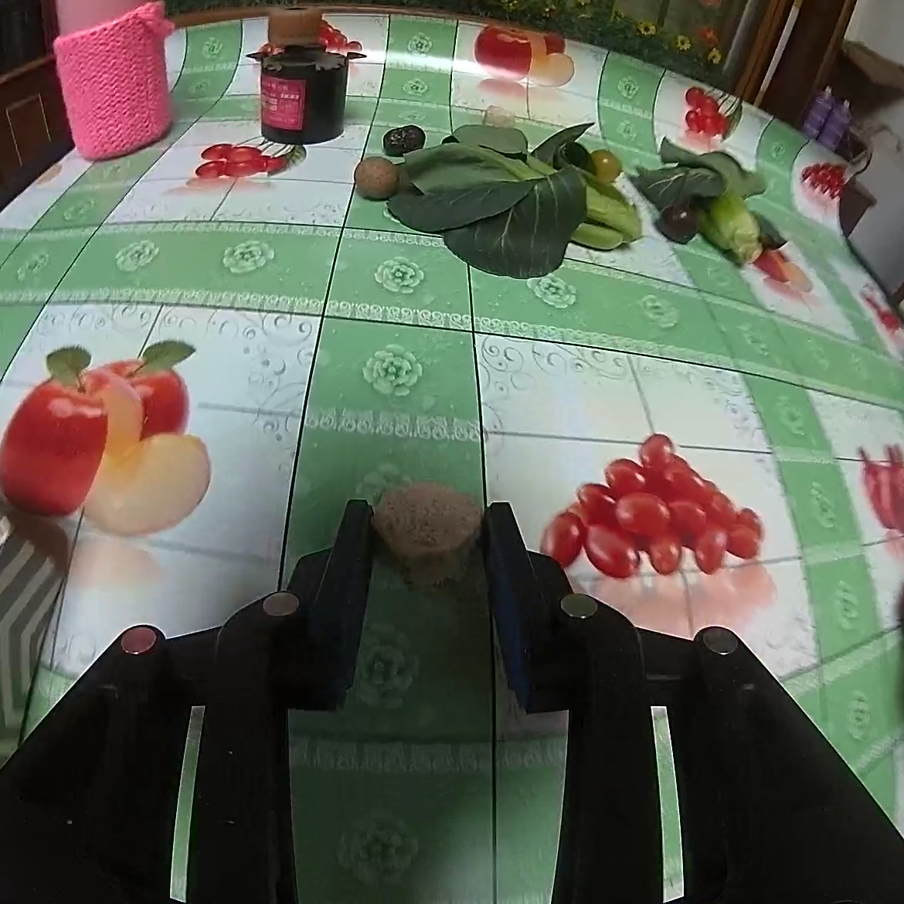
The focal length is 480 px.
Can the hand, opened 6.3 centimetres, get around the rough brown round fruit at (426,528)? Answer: Yes
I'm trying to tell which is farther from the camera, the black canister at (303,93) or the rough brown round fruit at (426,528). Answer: That would be the black canister.
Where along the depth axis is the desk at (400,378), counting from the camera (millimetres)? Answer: The depth is 166 millimetres.
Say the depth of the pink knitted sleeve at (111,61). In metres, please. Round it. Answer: Roughly 0.19 metres from the viewpoint.
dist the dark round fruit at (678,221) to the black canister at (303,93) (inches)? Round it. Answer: I get 10 inches.
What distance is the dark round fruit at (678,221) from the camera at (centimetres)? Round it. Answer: Approximately 26 centimetres.
